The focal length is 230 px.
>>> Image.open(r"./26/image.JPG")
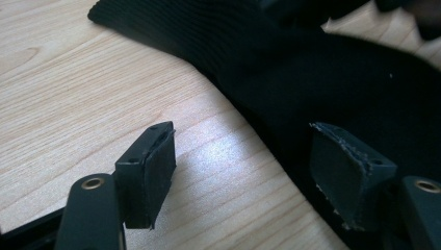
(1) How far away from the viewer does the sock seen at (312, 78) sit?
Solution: 10.9 centimeters
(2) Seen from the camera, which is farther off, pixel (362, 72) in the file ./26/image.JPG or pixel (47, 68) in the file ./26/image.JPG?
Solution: pixel (47, 68) in the file ./26/image.JPG
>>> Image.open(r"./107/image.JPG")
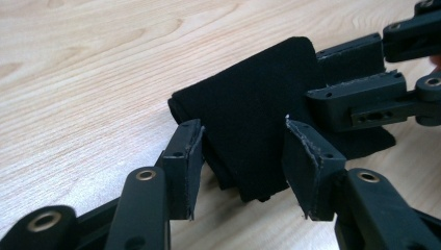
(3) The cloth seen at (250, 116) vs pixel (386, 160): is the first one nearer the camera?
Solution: yep
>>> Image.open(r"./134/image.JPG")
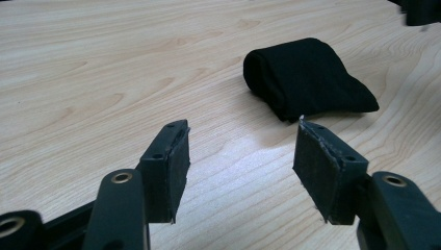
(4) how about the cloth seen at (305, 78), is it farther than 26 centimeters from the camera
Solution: nope
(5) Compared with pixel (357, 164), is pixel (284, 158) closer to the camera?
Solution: nope
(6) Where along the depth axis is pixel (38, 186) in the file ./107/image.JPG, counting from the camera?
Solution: 10.6 centimeters
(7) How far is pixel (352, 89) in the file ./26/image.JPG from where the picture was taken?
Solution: 10.6 centimeters
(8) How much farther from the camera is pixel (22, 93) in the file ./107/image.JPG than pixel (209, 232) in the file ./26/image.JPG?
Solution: 3.8 centimeters
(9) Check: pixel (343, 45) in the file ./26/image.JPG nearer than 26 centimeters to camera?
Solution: yep
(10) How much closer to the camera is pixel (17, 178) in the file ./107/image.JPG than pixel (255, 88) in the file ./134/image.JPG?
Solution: 10.6 centimeters
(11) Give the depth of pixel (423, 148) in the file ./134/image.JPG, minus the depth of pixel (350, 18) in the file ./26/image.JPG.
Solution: 3.2 centimeters
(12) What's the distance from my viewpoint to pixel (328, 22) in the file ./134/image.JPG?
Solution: 34.3 centimeters
